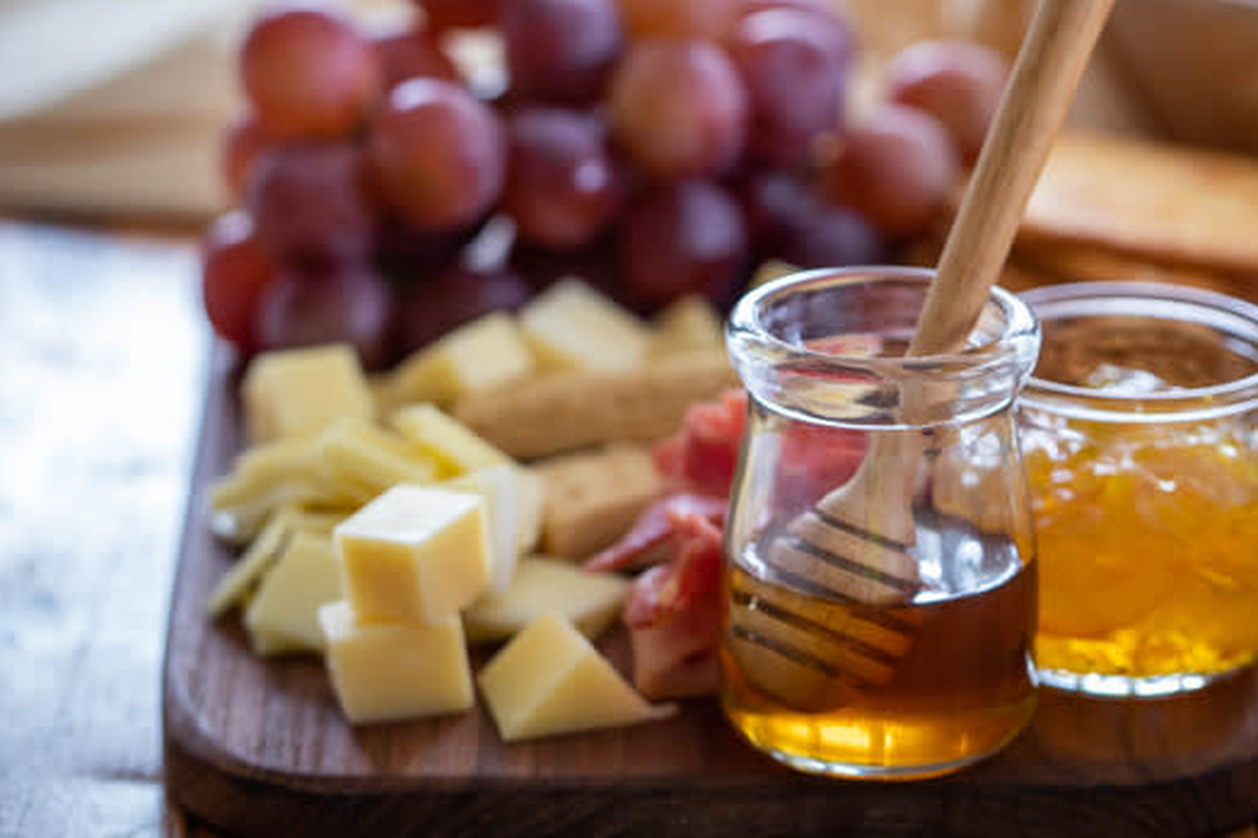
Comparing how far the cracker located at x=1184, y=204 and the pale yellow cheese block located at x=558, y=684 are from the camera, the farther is the cracker.
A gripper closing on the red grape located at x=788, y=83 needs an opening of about 2.1 cm.
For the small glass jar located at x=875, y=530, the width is 4.3 cm.
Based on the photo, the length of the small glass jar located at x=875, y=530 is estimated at 7.2 cm.
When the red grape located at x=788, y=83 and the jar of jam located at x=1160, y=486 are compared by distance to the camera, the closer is the jar of jam.
